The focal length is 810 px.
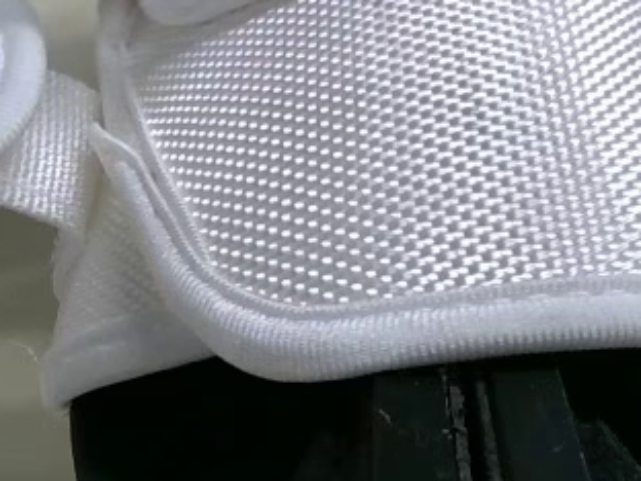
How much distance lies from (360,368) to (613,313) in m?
0.024

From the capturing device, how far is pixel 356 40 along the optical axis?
93mm

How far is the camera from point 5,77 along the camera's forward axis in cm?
11.0

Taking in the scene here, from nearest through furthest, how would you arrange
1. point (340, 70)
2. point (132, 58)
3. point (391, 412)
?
point (391, 412), point (340, 70), point (132, 58)

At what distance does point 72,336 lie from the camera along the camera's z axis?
106 mm

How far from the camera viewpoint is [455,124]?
0.084m

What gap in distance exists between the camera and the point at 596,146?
82mm

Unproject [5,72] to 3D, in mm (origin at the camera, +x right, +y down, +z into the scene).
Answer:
(-42, -22, 110)

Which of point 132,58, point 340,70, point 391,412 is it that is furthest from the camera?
point 132,58

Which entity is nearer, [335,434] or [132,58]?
[335,434]

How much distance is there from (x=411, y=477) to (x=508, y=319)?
0.70 inches

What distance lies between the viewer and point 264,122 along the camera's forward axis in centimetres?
9.3

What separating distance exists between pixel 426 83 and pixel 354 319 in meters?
0.029

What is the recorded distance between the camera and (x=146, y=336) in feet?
0.314

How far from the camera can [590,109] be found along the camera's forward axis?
85mm

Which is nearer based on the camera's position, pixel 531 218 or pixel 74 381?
pixel 531 218

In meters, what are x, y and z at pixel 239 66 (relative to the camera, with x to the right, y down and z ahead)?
(-0.010, -0.021, 0.100)

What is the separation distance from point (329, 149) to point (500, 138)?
0.018m

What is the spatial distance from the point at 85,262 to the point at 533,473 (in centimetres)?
6.9

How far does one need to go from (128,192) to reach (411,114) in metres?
0.036

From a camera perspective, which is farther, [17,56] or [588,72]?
[17,56]

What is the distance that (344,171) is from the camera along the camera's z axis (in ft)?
0.275

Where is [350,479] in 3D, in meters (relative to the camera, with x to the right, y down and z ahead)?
(0.003, 0.020, 0.067)
